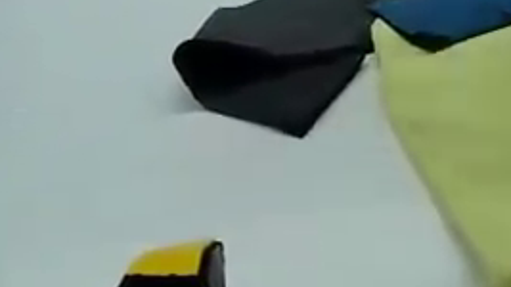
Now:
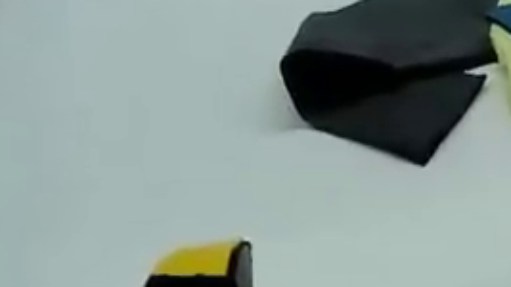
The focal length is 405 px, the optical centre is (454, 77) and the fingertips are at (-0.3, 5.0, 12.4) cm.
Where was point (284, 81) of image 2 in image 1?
[177, 69]
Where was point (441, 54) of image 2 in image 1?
[320, 45]
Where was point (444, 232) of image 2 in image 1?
[308, 201]
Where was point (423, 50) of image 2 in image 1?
[306, 41]
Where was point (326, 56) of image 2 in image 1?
[214, 46]
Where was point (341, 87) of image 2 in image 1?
[229, 73]
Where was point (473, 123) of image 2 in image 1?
[344, 106]
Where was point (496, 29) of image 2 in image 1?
[377, 21]
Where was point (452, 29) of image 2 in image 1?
[338, 21]
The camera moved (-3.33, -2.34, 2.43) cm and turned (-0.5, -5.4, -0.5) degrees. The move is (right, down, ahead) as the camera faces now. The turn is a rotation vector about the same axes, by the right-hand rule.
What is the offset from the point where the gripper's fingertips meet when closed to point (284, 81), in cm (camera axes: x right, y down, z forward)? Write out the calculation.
Same point in image 1: (177, 69)
Lens distortion: too large to triangulate
Estimated depth ≈ 26.0 cm
Right of the camera ≈ -11.6 cm
Down from the camera ≈ 0.3 cm
From the fingertips = (right, down, depth) − fingertips = (-11.6, 0.3, 26.0) − (-0.3, 5.0, 12.4) = (-11.3, -4.7, 13.6) cm
If I closed now, would that point be between the fingertips? no
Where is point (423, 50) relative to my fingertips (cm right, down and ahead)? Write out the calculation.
Same point in image 1: (306, 41)
Lens distortion: too large to triangulate
Estimated depth ≈ 31.4 cm
Right of the camera = (x − centre x) × depth / focal length = (423 − 454) × 31.4 / 405 = -2.4 cm
Down from the camera = (y − centre y) × depth / focal length = (50 − 77) × 31.4 / 405 = -2.1 cm
From the fingertips = (right, down, depth) − fingertips = (-2.4, -2.1, 31.4) − (-0.3, 5.0, 12.4) = (-2.1, -7.1, 19.0) cm
If I closed now, would that point be between the fingertips? no
